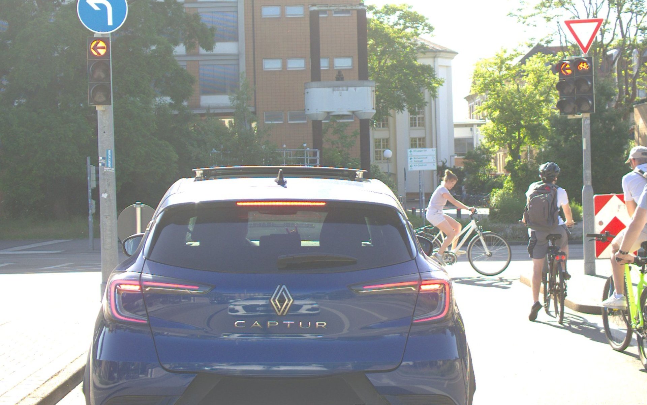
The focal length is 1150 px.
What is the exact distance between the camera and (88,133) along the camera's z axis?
5130 centimetres

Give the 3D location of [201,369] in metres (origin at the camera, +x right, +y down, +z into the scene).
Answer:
(-0.50, 0.71, 4.84)

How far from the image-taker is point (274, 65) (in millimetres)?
79588

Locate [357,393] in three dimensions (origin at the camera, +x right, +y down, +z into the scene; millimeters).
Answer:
(152, 812, 4845)

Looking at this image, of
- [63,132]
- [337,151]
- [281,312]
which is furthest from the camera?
[337,151]

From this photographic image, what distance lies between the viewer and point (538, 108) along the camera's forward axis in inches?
2986

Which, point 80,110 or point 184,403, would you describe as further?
point 80,110

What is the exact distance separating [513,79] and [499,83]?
1.00m

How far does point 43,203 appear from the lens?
63081 mm

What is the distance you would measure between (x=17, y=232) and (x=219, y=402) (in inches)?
1930

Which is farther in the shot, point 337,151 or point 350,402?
point 337,151

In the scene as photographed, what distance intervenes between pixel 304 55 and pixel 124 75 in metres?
27.7

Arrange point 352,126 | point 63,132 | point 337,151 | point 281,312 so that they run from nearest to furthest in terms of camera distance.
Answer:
1. point 281,312
2. point 63,132
3. point 337,151
4. point 352,126

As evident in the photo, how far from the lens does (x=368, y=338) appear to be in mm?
4856

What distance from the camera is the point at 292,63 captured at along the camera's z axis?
261 feet

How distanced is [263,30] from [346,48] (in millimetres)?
5870

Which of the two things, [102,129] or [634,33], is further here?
[634,33]

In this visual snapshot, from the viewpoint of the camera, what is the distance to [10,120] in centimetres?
4995

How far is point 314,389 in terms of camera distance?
4.88 metres

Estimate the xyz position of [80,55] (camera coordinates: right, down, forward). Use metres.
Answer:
(-10.79, -6.36, 51.64)

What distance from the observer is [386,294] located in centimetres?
493

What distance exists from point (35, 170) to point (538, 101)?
119 ft

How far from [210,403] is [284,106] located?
7505 centimetres
